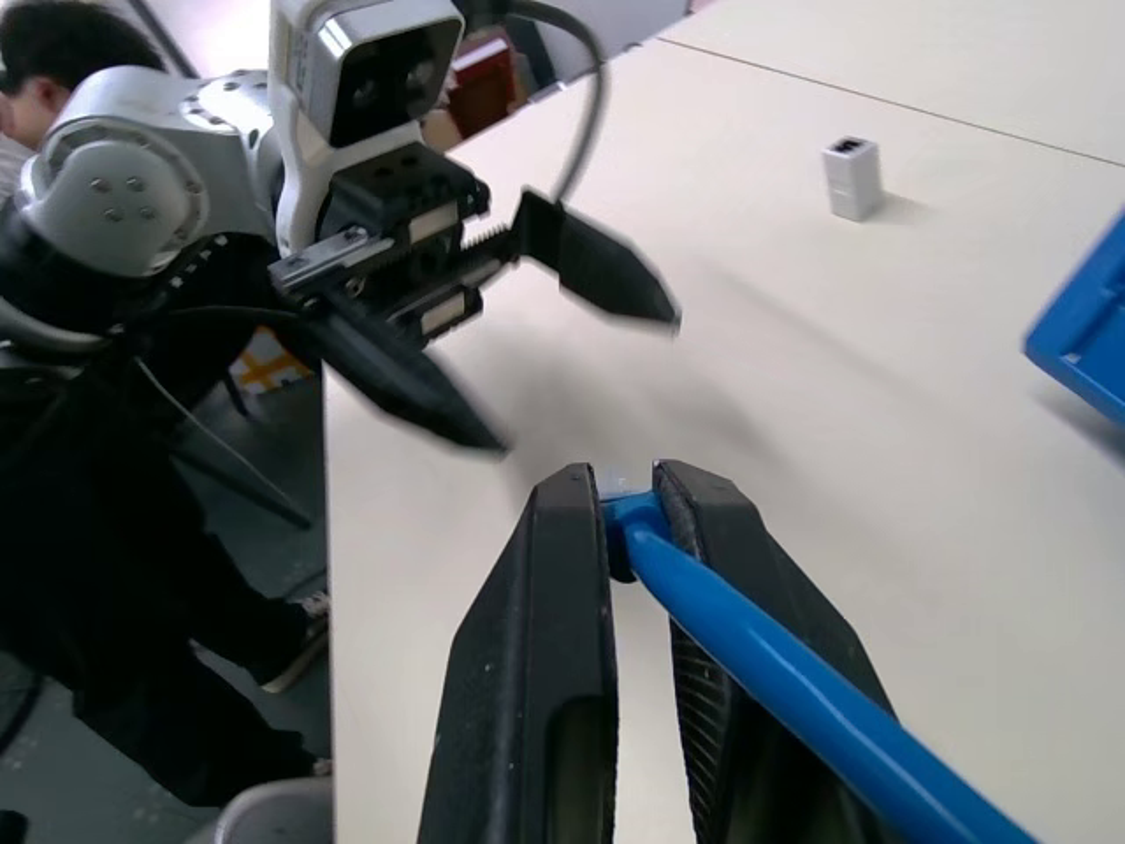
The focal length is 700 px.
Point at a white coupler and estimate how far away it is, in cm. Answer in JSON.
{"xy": [853, 174], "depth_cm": 32.2}
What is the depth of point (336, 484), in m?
0.356
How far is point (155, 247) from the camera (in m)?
0.264
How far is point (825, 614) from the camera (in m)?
0.065
